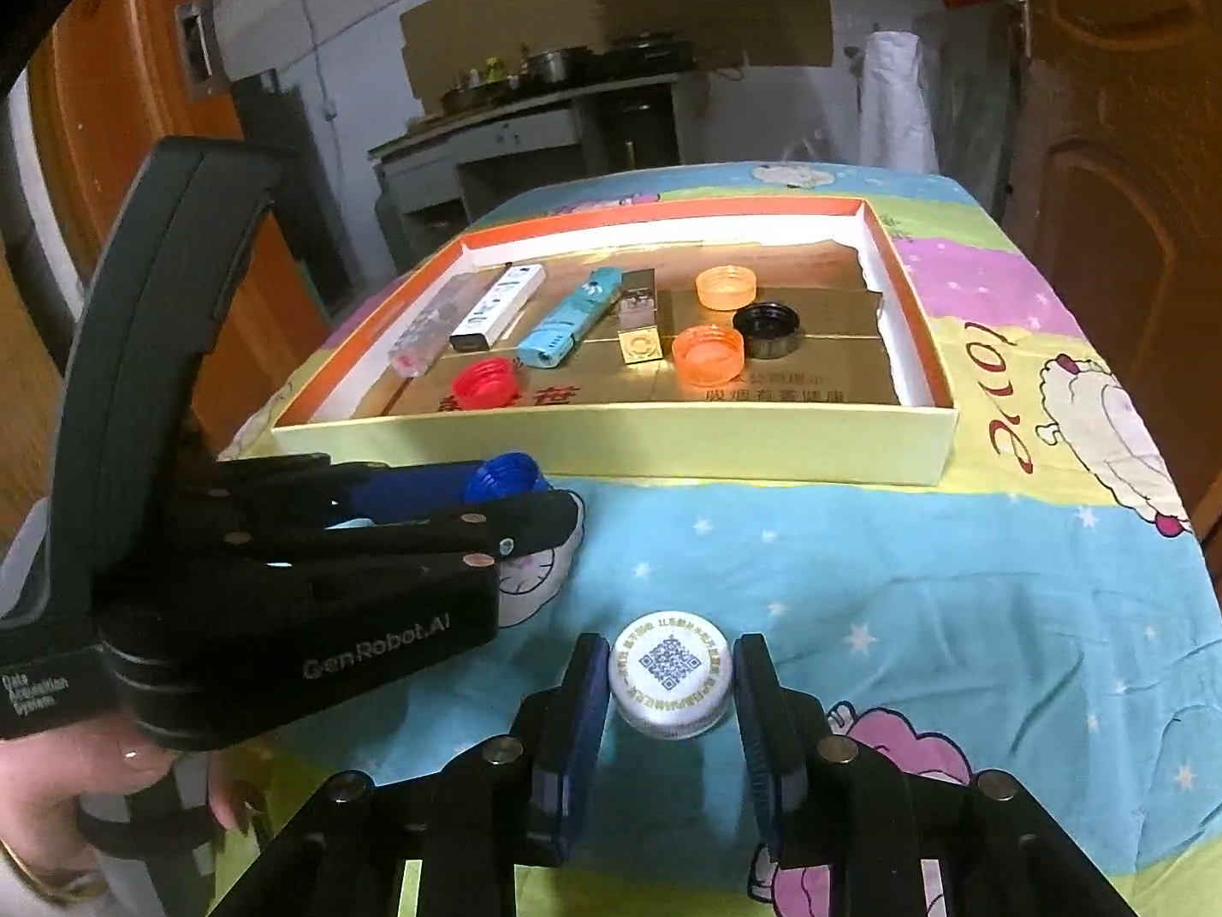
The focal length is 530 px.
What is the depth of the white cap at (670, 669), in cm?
12.5
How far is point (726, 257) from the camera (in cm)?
30.6
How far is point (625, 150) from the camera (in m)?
1.48
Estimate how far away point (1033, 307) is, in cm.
24.7
